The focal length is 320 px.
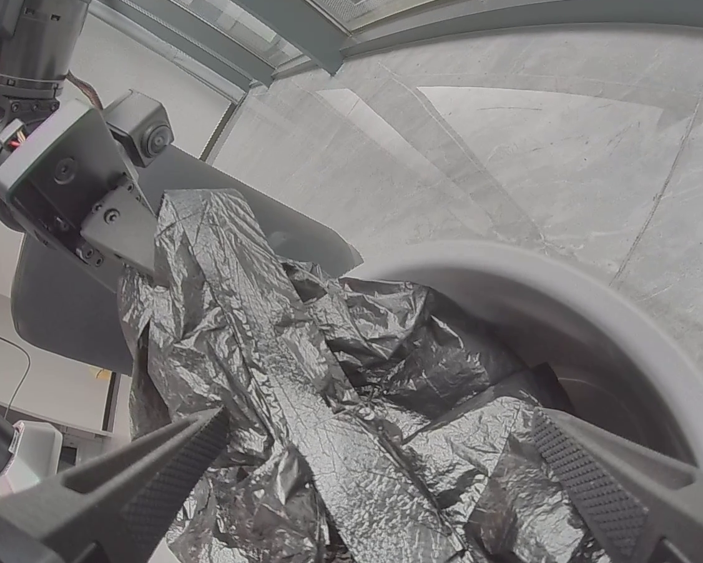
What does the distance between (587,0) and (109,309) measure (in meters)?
0.726

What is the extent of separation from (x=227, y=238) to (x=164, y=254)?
2.3 cm

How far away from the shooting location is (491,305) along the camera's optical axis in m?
0.119

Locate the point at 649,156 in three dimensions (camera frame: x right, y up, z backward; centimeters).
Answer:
(31.1, 12.5, -24.1)

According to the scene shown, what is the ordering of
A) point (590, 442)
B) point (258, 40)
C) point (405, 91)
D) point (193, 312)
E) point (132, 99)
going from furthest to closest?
1. point (258, 40)
2. point (405, 91)
3. point (132, 99)
4. point (193, 312)
5. point (590, 442)

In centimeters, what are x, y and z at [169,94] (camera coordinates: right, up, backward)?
(-199.8, 196.0, -290.2)

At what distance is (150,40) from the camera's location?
8.394ft

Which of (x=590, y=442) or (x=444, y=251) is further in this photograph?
(x=444, y=251)

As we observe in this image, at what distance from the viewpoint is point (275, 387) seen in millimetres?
92

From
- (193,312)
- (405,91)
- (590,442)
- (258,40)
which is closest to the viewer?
(590,442)

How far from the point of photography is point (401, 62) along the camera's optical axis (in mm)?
723

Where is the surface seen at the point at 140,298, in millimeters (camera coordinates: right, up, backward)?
(-91, -9, -127)

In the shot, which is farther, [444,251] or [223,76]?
[223,76]

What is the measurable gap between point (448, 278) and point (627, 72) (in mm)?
427

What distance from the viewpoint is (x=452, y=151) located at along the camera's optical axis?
0.477 m

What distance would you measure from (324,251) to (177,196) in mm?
364

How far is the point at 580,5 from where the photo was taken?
1.005 ft

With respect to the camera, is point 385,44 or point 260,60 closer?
point 385,44

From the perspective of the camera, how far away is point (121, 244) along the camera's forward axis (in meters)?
0.119

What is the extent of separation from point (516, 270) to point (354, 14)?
1.153m

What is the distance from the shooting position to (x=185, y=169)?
0.360 meters

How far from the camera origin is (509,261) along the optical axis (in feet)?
0.312

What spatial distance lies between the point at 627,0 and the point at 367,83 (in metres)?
0.697
